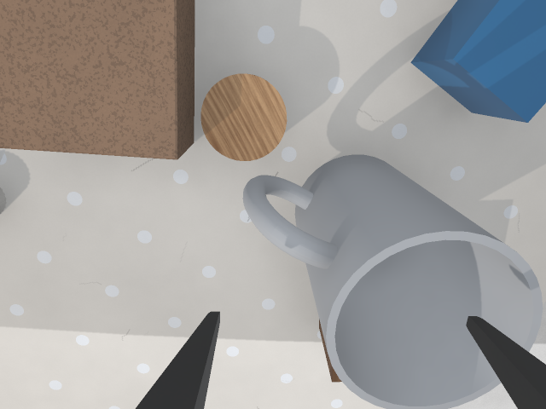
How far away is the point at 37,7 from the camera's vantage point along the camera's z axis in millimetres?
148

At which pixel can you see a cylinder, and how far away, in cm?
[243,117], 18.8 cm

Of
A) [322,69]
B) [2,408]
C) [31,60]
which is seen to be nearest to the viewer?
[31,60]

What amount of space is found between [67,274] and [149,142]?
12.9cm

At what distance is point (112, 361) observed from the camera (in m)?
0.26

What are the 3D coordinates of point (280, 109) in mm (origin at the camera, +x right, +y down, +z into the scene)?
(4, -48, 188)

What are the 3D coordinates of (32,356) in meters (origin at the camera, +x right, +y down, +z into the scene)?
(-0.168, 0.107, 0.261)

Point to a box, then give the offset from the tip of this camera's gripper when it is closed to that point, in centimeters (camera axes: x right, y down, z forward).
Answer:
[98, 77], offset (-9.7, -9.1, 3.9)

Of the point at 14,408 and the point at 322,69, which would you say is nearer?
the point at 322,69

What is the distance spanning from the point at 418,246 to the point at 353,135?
7.3 cm

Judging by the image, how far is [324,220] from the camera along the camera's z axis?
163 millimetres

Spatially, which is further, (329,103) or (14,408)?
(14,408)

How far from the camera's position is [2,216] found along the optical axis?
226mm

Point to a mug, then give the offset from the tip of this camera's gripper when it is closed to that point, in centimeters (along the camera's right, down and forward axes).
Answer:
(406, 293), offset (4.8, 1.0, 7.6)

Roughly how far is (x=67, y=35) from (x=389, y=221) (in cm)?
14.7

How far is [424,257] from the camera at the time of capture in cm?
20.1

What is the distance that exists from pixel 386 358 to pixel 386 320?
0.03m

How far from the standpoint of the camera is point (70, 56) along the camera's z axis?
0.507ft

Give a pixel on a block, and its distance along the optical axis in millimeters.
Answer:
(490, 57), 160 millimeters

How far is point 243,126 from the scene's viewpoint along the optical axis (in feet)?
0.62

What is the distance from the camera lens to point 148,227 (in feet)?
0.76
